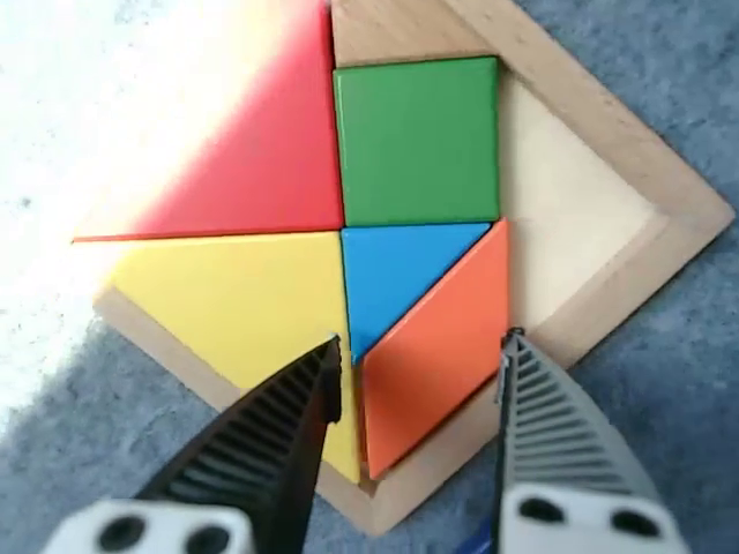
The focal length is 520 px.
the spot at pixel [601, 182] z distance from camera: 4.6 in
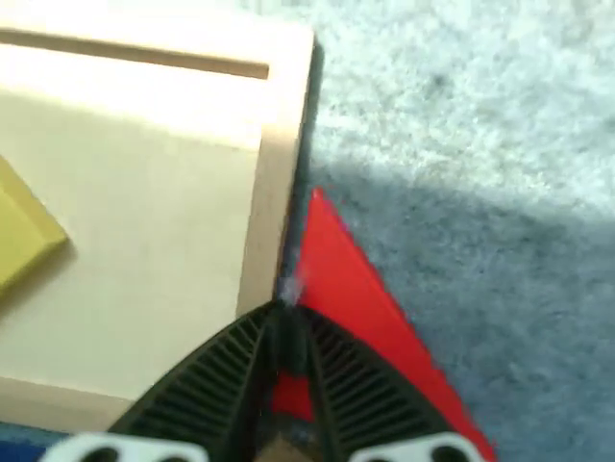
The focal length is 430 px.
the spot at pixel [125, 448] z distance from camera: 2.8 in
